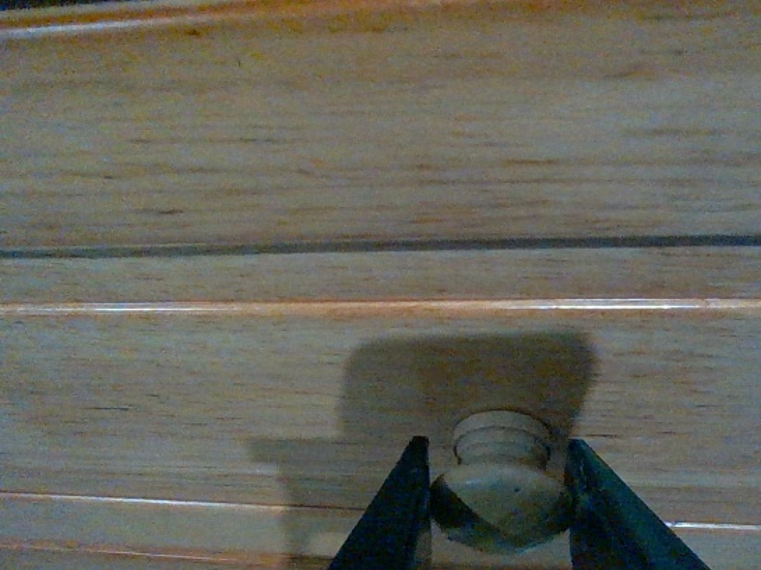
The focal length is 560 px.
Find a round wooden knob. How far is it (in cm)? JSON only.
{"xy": [499, 496], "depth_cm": 8.7}
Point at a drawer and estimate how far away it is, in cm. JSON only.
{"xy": [211, 377], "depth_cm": 9.7}
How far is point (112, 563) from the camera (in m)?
0.178
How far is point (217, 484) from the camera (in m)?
0.129
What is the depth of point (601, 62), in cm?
5.8
